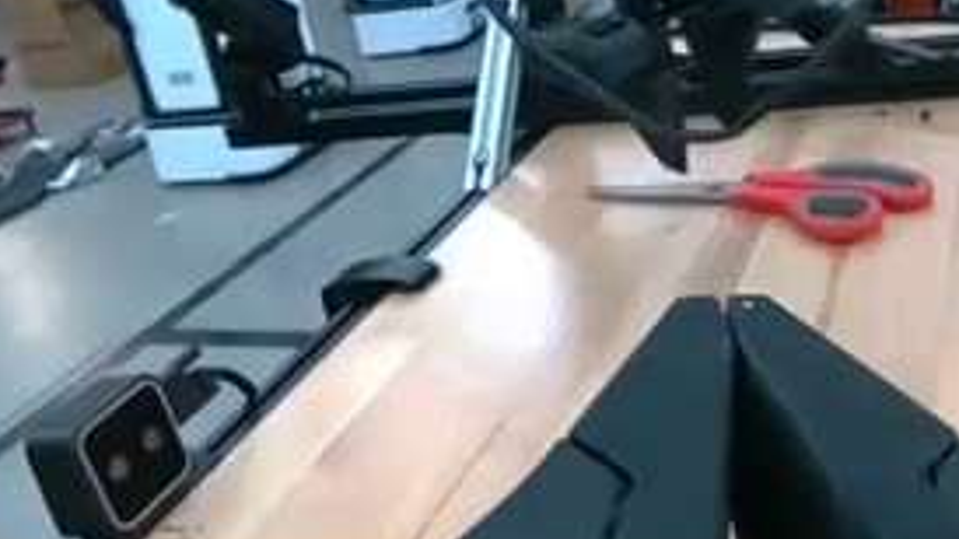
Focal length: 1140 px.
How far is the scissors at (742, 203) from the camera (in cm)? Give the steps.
Actual size ≈ 16.3 cm
Endpoints: (624, 203), (932, 203)
Size in the image = 932 - 624 = 308 px
Depth = focal length · actual size / size in the image = 1140 · 16.3 / 308 = 60.3 cm
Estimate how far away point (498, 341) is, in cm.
49.7
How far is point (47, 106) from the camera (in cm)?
400.0
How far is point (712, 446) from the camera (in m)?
0.073
